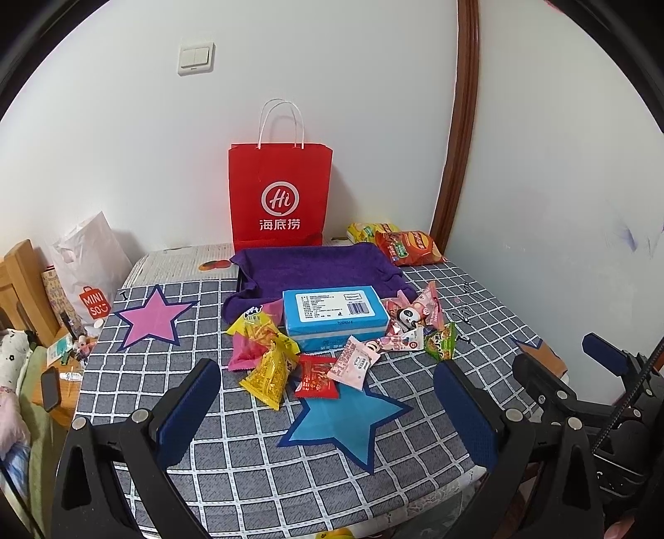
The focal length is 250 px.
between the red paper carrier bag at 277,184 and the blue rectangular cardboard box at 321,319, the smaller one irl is the blue rectangular cardboard box.
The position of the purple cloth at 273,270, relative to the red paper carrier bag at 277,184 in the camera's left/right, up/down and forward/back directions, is 1 cm left, 19 cm down and 5 cm forward.
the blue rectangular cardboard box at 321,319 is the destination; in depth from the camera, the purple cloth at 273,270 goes closer
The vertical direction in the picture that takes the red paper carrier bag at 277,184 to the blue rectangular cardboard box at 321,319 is down.
